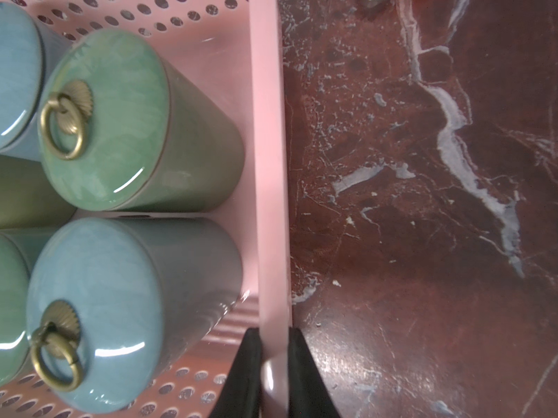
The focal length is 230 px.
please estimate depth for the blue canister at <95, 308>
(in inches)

About 3.7 inches

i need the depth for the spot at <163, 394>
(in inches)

About 5.7 inches

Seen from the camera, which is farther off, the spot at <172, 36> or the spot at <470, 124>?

The spot at <172, 36>

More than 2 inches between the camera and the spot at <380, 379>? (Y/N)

Y

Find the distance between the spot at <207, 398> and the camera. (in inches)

About 5.5 inches

